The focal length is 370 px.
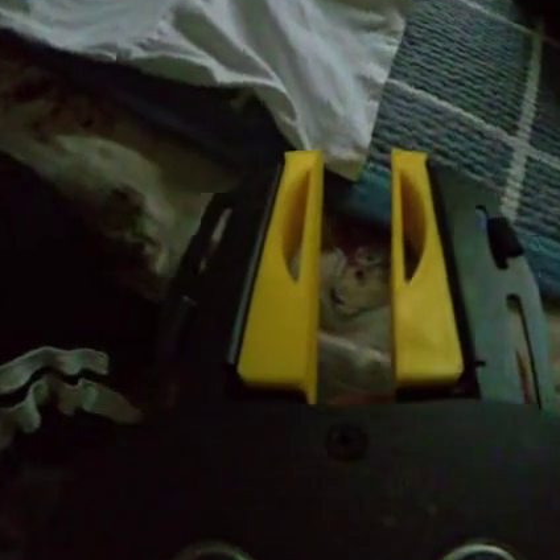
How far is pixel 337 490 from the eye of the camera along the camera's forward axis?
0.051 m

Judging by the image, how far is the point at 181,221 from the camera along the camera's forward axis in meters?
0.229

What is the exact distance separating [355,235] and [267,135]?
8.6 cm

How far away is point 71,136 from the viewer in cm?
24.8

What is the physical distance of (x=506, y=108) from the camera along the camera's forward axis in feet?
0.744

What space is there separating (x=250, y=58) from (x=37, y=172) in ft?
0.568

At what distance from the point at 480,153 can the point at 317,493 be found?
0.241 m

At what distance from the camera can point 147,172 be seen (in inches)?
9.38

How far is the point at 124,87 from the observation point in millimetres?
250

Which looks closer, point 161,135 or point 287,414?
point 287,414

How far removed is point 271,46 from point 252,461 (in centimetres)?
27.1

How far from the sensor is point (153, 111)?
24.3cm

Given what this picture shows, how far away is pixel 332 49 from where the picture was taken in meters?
0.243

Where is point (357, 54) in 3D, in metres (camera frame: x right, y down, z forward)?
(0.054, -0.170, 0.245)

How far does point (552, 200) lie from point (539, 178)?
0.018 m

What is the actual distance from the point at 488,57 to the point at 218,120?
0.232 m

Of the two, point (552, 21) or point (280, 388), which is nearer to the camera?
point (280, 388)

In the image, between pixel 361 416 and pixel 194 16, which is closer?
pixel 361 416

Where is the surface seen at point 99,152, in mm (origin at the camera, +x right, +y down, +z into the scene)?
(-130, -79, 243)

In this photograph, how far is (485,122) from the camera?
0.738ft

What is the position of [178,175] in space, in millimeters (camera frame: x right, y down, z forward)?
(-67, -64, 237)
